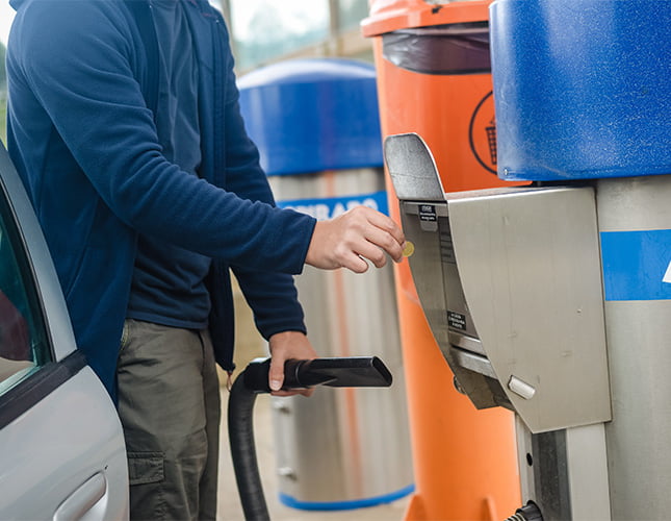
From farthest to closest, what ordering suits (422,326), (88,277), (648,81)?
1. (422,326)
2. (88,277)
3. (648,81)

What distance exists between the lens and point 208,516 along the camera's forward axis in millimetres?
1956

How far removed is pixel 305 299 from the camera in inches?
138

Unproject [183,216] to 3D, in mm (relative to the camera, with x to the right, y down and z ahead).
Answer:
(-246, -72, 1466)

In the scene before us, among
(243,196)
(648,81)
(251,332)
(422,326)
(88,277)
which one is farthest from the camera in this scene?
(251,332)

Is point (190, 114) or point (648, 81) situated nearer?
point (648, 81)

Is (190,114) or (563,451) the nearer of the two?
(563,451)

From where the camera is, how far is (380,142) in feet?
11.2

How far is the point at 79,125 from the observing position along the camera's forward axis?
147cm

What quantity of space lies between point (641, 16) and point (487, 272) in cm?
42

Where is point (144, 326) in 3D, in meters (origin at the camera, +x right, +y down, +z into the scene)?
(-0.36, 0.12, 1.71)

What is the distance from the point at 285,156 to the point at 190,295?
1.62m

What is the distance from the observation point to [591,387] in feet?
4.61

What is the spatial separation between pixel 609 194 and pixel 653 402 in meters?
0.32

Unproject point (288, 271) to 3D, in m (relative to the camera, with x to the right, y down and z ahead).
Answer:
(-0.08, 0.02, 1.49)

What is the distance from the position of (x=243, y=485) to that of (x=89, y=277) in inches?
26.1

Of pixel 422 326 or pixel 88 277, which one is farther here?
pixel 422 326

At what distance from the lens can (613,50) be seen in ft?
4.25

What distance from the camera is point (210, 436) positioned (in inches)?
76.3

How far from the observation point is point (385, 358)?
3.54 m

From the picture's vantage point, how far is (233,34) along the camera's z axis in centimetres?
1157

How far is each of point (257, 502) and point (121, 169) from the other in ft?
2.90

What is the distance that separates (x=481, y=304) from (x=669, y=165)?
33 cm
